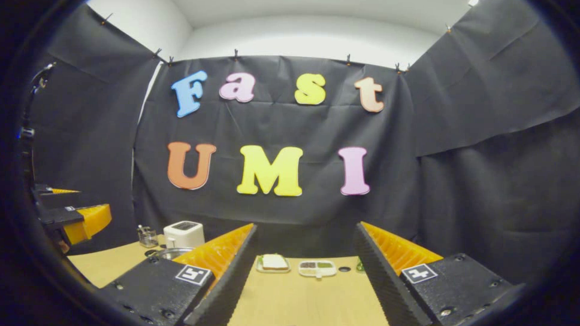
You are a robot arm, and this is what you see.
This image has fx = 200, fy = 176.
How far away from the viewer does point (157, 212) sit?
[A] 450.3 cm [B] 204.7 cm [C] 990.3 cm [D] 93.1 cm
[D]
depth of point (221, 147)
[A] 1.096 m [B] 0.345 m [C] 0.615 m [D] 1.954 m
[A]
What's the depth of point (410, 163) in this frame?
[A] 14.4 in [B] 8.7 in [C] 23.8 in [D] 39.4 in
[D]
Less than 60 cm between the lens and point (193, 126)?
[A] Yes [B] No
[B]
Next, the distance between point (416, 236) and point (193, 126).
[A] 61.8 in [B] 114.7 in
[A]
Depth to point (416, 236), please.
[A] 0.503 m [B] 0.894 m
[B]
